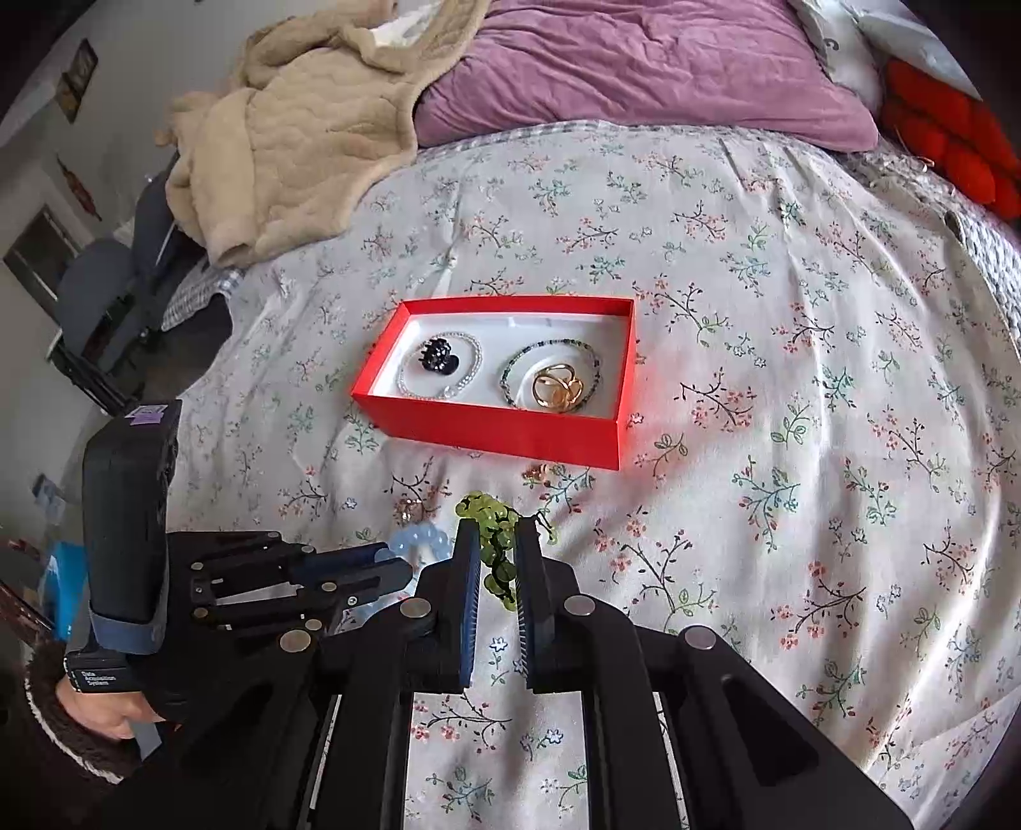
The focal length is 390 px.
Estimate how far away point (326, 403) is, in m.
0.339
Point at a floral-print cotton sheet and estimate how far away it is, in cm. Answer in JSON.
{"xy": [817, 491], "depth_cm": 17.7}
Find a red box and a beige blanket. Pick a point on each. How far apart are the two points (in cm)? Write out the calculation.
Red box: pixel (572, 439), depth ≈ 21.8 cm
Beige blanket: pixel (278, 163), depth ≈ 58.1 cm
Gap across the image ≈ 75.7 cm
Depth gap = 58.1 − 21.8 = 36.3 cm
Total distance = √(gap across the image² + depth gap²) = √(75.7² + 36.3²) = 84.0 cm
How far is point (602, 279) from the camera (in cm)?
30.9
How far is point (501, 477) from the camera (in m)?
0.254
